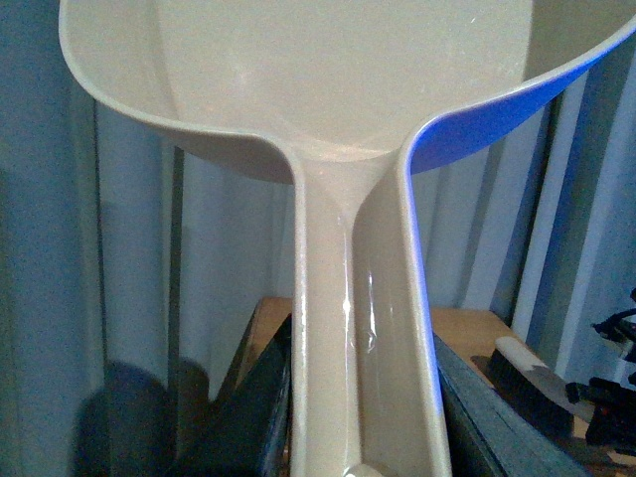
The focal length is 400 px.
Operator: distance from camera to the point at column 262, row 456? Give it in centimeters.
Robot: 6.3 centimeters
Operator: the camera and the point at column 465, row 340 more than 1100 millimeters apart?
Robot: no
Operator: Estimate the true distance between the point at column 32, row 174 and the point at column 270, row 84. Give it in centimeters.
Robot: 54.6 centimeters
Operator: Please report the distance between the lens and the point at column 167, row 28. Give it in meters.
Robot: 0.194 meters
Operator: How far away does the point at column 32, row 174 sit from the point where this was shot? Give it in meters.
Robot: 0.568 meters
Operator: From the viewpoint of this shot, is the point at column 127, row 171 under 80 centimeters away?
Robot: yes
